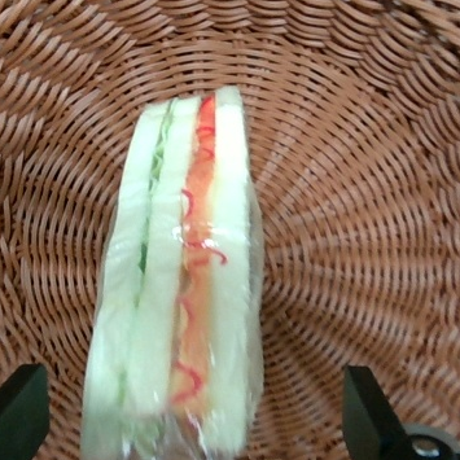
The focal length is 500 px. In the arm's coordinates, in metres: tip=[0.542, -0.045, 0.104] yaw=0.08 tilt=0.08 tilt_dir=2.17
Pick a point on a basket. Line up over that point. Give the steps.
Basket: pixel (402, 154)
Spot straight below the gripper: (199, 373)
Error right in the picture ~ 0.089 m
Error up in the picture ~ 0.071 m
Picture right, in the arm's axes = (cos(yaw), sin(yaw)) = (cos(0.08), sin(0.08)) = (0.997, 0.080)
Picture up, in the arm's axes = (-sin(yaw), cos(yaw)) = (-0.080, 0.997)
Move = error right * picture right + error up * picture up = 0.089 * (0.997, 0.080) + 0.071 * (-0.080, 0.997) = (0.083, 0.078) m
Goal = tip + move = (0.542, -0.045) + (0.083, 0.078) = (0.625, 0.033) m
Distance to move = sqrt(0.083**2 + 0.078**2) = 0.114 m
Lined up before moving (within 0.02 m)? 0.114 >= 0.02, so no
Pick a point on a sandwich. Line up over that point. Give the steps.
Sandwich: pixel (183, 284)
Spot straight below the gripper: (199, 373)
Error right in the picture ~ -0.005 m
Error up in the picture ~ 0.029 m
Picture right, in the arm's axes = (cos(yaw), sin(yaw)) = (cos(0.08), sin(0.08)) = (0.997, 0.080)
Picture up, in the arm's axes = (-sin(yaw), cos(yaw)) = (-0.080, 0.997)
Move = error right * picture right + error up * picture up = -0.005 * (0.997, 0.080) + 0.029 * (-0.080, 0.997) = (-0.007, 0.029) m
Goal = tip + move = (0.542, -0.045) + (-0.007, 0.029) = (0.535, -0.016) m
Distance to move = sqrt((-0.007)**2 + 0.029**2) = 0.030 m
Lined up before moving (within 0.02 m)? 0.030 >= 0.02, so no
